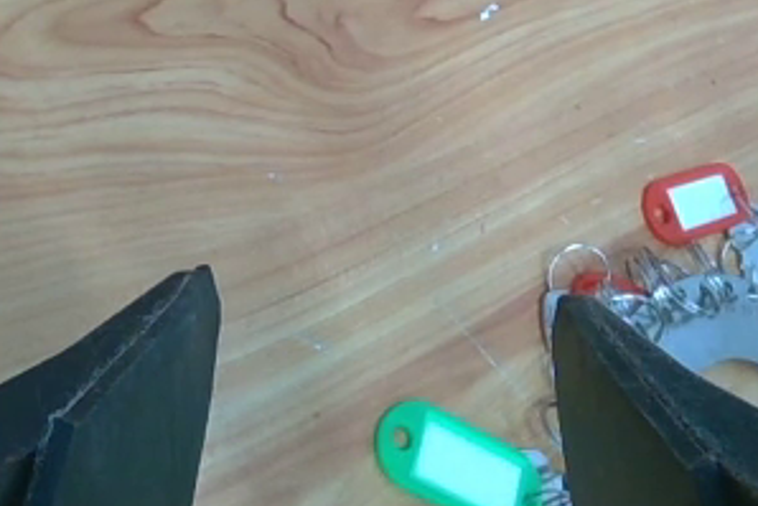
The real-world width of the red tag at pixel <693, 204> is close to 21 millimetres.
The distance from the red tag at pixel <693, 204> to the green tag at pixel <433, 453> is 133 millimetres.
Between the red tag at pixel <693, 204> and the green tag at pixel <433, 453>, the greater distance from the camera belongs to the red tag.
